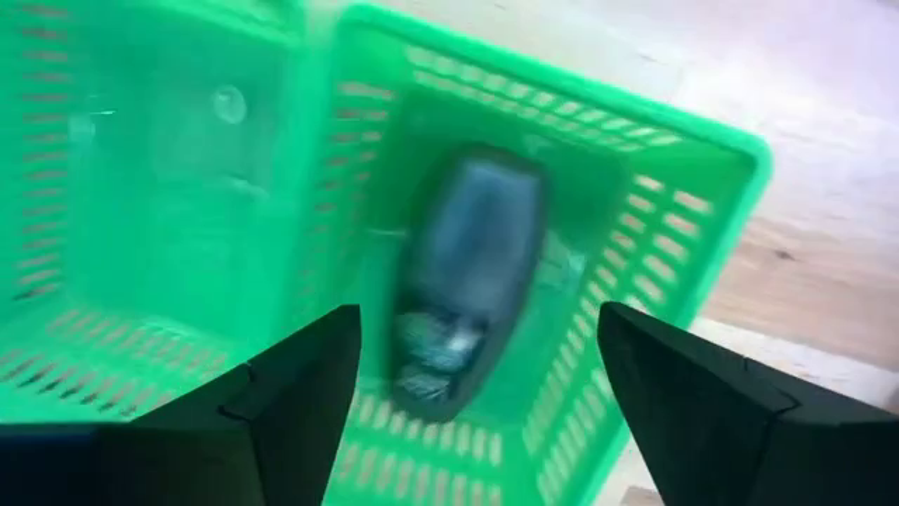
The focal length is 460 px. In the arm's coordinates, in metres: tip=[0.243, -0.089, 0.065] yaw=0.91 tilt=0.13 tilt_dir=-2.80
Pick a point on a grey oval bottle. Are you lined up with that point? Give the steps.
Grey oval bottle: at (464, 274)
Where the gripper would land: (496, 280)
Offset right in the image ≈ -0.010 m
Offset up in the image ≈ 0.001 m
Image right, in the arm's axes = (cos(yaw), sin(yaw)) = (cos(0.91), sin(0.91)) = (0.614, 0.790)
Image up, in the arm's axes = (-sin(yaw), cos(yaw)) = (-0.790, 0.614)
Move = offset right × image right + offset up × image up = -0.010 × (0.614, 0.790) + 0.001 × (-0.790, 0.614) = (-0.007, -0.007) m
New position = tip + move = (0.243, -0.089) + (-0.007, -0.007) = (0.236, -0.096) m
Length of the move = √((-0.007)² + (-0.007)²) = 0.010 m
Lined up (within 0.02 m)? 0.010 < 0.02, so yes
